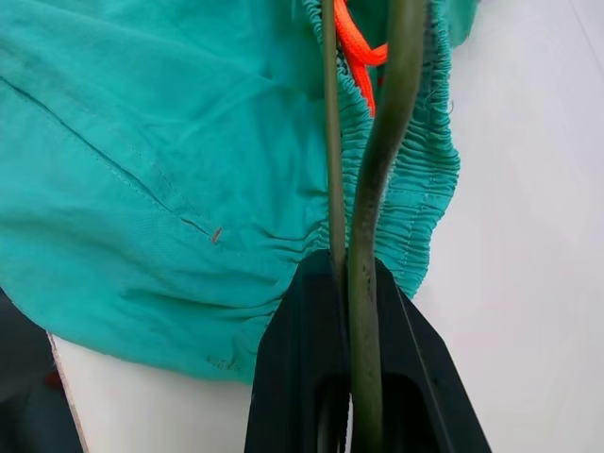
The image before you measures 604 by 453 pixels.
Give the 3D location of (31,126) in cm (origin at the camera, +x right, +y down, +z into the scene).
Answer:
(-8.9, -3.3, 12.3)

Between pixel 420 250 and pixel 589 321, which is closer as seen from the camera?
pixel 420 250

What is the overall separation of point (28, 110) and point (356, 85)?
107 mm

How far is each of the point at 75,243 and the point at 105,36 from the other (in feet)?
0.235

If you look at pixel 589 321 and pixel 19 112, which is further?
pixel 589 321

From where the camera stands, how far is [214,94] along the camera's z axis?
12.9 centimetres

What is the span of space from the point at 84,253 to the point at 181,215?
3.3 centimetres

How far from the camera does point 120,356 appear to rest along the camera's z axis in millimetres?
116

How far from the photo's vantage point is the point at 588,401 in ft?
0.689

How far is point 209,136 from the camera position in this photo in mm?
124

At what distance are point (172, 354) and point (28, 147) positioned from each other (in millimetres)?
85

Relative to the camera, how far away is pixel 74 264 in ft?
0.379

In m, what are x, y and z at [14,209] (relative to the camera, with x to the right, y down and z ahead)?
(-0.094, -0.006, 0.123)

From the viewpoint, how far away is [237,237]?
11.3cm

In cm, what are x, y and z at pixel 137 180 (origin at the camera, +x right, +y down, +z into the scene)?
(-5.0, -1.4, 11.7)

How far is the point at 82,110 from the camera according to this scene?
121 millimetres

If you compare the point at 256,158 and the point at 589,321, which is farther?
the point at 589,321

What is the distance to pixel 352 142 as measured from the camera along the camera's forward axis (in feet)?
0.354

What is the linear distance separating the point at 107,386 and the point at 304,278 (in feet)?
0.285

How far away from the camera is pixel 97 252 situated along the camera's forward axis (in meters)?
0.114
